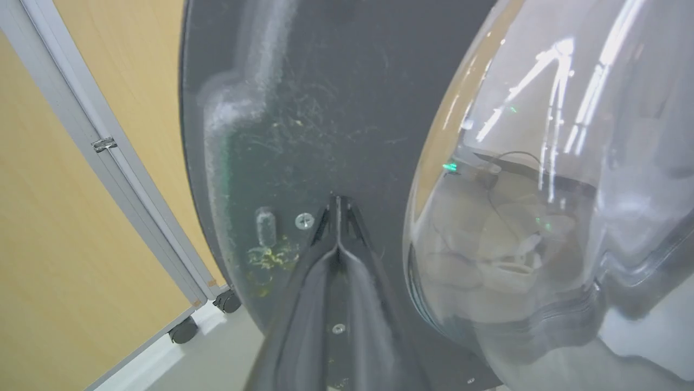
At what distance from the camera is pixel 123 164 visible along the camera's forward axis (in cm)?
50.8

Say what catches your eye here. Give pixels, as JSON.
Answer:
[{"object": "glass bowl", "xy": [542, 190]}, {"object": "screw", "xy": [303, 220]}]
